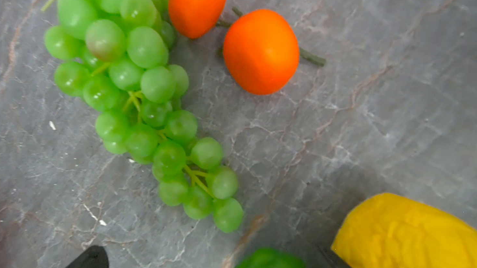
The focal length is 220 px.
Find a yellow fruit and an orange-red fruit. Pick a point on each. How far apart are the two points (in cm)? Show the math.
Yellow fruit: pixel (432, 263), depth ≈ 6.9 cm
Orange-red fruit: pixel (262, 49), depth ≈ 10.6 cm
Difference across the image ≈ 8.9 cm
Depth difference = 10.6 - 6.9 = 3.7 cm
Straight-line distance = √(difference across the image² + depth difference²) = √(8.9² + 3.7²) = 9.6 cm
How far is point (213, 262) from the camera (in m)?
0.140
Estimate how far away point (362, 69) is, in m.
0.130
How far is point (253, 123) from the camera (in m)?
0.142
